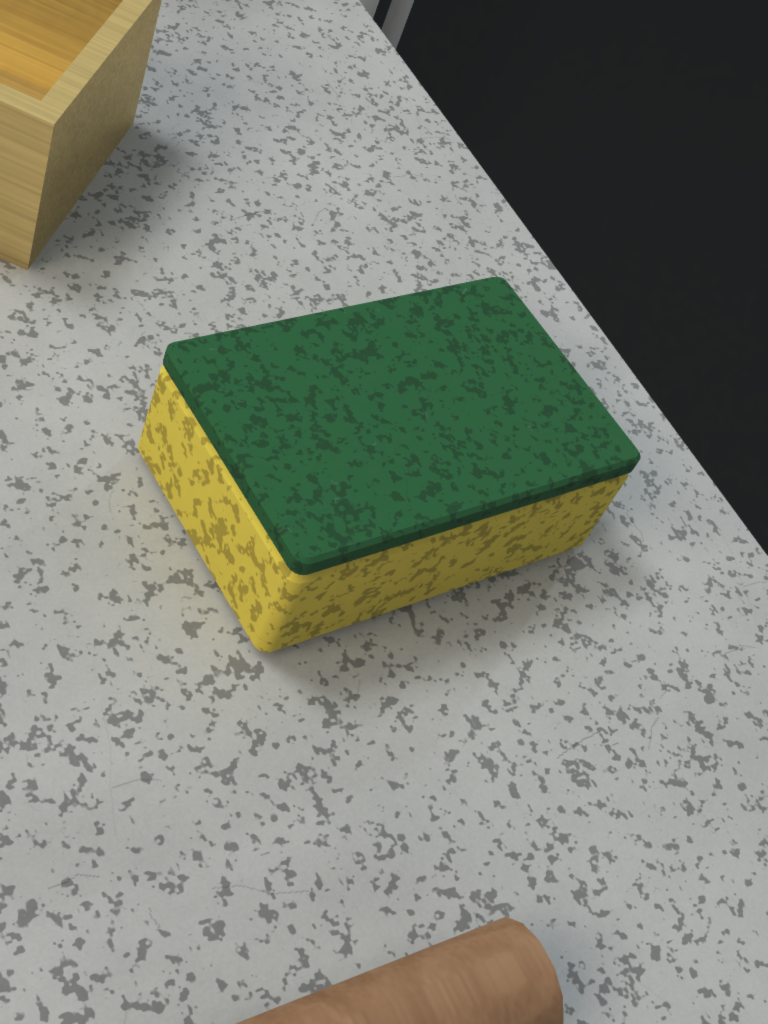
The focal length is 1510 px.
Taking pixel column 268, row 857 as the reference, how far behind it is pixel column 364, row 347 in depth?
=> roughly 4.8 centimetres
Which one is more in the foreground, pixel column 334, row 533 or pixel column 509, row 351?
=> pixel column 334, row 533
Give me the range from the camera to the sponge located at column 378, row 455.
=> roughly 33.5 centimetres
